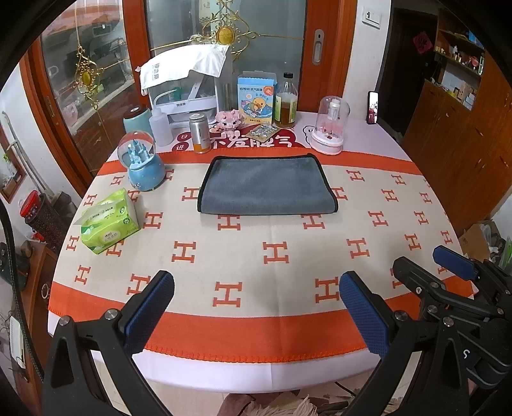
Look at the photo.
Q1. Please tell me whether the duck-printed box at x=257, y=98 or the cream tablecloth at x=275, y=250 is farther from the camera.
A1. the duck-printed box

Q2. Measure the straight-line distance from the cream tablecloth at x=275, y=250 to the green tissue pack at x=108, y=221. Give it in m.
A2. 0.342 m

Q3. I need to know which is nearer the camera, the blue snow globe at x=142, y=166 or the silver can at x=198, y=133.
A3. the blue snow globe

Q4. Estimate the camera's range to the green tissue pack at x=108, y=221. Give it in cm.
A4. 32.1 cm

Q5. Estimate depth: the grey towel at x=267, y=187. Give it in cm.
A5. 43.6 cm

